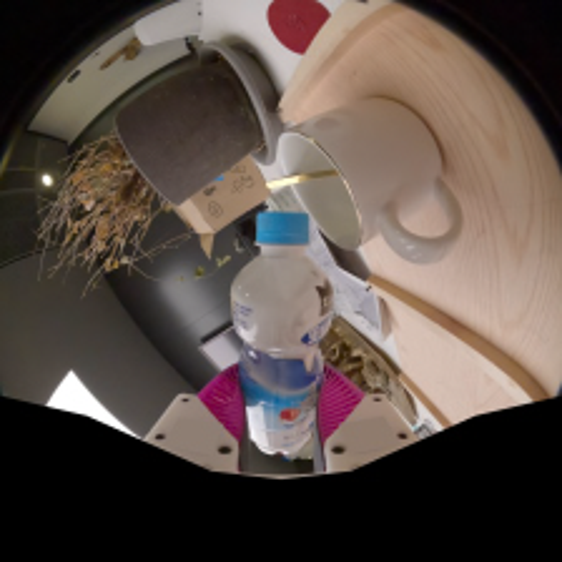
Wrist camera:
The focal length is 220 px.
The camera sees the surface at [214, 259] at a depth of 234 cm.
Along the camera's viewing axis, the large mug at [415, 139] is 8 cm out.
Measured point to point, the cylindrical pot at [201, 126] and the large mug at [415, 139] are 24 cm apart.
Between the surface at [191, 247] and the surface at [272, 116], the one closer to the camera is the surface at [272, 116].
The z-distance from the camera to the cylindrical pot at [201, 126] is 21 cm.
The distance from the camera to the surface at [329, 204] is 16 cm.
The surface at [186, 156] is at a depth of 23 cm.
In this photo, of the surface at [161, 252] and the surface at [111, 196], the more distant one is the surface at [161, 252].
